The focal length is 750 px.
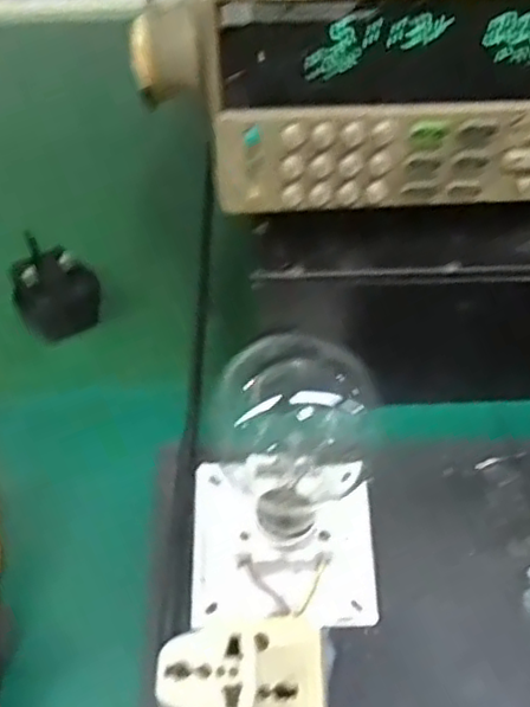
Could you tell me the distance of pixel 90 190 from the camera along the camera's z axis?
2.884ft

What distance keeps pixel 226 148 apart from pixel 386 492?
0.183m

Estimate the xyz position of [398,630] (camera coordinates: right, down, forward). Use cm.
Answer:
(6.3, 13.1, 33.8)

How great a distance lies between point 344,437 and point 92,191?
0.581 meters

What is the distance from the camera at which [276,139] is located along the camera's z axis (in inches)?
12.33

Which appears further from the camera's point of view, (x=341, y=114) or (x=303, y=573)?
(x=303, y=573)

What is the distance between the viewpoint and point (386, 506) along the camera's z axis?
37.8 cm

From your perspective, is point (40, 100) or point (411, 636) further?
point (40, 100)

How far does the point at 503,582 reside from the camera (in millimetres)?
355

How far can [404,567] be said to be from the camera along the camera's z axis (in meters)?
0.357

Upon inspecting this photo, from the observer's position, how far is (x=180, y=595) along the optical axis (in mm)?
348

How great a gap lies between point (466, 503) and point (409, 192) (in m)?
0.159

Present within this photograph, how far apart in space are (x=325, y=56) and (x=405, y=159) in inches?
1.99

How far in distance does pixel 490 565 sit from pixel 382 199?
183 millimetres

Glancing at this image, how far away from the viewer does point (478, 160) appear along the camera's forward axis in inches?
12.69

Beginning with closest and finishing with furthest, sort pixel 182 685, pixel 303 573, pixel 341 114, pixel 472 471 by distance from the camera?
pixel 182 685
pixel 341 114
pixel 303 573
pixel 472 471

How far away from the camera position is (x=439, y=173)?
1.074ft

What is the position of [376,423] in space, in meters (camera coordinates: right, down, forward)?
(0.061, 0.039, 0.404)

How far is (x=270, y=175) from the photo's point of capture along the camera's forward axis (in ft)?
1.063

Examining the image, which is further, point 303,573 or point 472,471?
point 472,471

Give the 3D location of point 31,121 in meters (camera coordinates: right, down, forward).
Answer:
(-0.244, -0.236, 0.852)

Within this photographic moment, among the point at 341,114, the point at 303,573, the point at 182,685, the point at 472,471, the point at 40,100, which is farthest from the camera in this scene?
the point at 40,100

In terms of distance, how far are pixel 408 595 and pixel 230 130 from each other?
221mm
